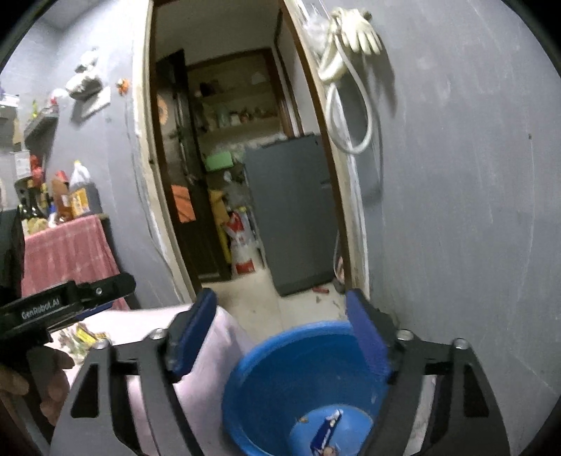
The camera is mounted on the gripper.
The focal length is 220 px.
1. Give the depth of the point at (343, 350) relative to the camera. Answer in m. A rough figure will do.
Somewhere near 0.34 metres.
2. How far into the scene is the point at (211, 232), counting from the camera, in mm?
1554 millimetres, roughly.
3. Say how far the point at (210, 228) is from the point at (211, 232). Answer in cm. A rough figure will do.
I'd say 3 centimetres.
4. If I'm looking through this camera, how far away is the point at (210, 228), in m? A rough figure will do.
The point at (210, 228) sits about 1.55 metres away.
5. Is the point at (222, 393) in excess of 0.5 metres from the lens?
no
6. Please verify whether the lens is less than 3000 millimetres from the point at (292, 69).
yes
